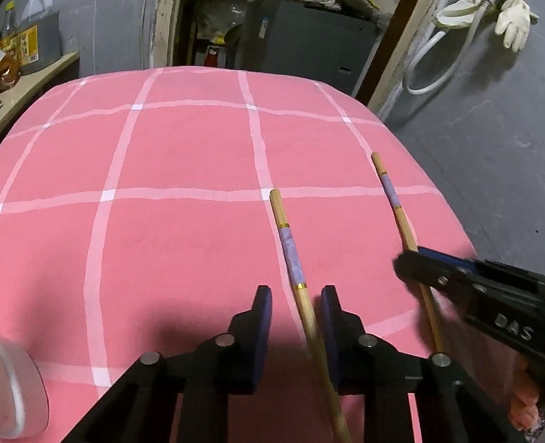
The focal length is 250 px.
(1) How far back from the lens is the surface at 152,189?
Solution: It's about 14.0 centimeters away.
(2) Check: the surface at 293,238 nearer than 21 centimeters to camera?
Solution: Yes.
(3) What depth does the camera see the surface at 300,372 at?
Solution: The depth is 10.1 centimeters.
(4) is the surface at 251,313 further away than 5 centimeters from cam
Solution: Yes.
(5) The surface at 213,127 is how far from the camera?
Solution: Somewhere near 18.7 centimeters.
